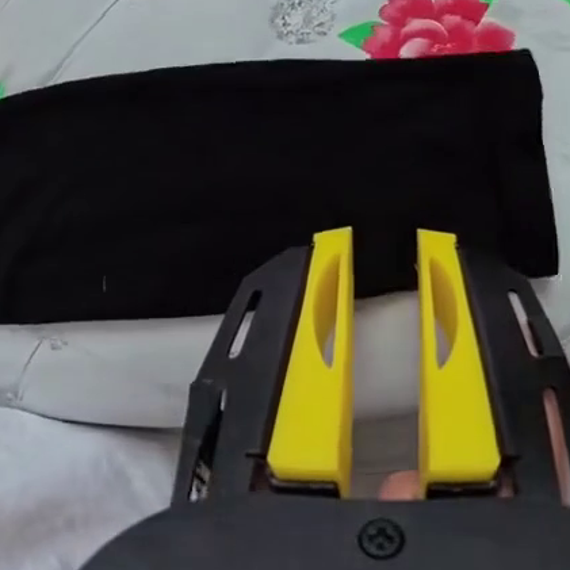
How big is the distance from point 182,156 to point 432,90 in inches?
6.03

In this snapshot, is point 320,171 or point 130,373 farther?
point 130,373

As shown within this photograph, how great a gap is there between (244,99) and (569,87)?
7.95 inches

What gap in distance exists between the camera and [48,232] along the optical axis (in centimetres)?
25.0

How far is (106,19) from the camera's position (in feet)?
0.732

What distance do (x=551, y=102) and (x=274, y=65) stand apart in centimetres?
17.1

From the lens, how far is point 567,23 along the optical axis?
0.158 meters

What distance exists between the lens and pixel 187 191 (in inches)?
8.70

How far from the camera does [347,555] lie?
0.046 m

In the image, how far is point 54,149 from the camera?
24.3cm

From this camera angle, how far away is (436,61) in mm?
180

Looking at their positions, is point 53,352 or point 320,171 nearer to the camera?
point 320,171

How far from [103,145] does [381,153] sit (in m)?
0.181

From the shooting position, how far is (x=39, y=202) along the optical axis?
0.817 ft

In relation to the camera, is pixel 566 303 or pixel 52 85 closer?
pixel 566 303

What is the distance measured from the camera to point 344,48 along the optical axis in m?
0.195

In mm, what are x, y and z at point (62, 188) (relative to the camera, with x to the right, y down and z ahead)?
(-158, -62, 242)

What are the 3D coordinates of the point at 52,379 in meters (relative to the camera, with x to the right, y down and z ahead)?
(-0.187, 0.077, 0.276)

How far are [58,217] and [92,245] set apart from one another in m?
0.035

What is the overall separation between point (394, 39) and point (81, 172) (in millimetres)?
220

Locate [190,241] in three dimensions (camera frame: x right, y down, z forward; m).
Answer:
(-0.057, -0.025, 0.225)
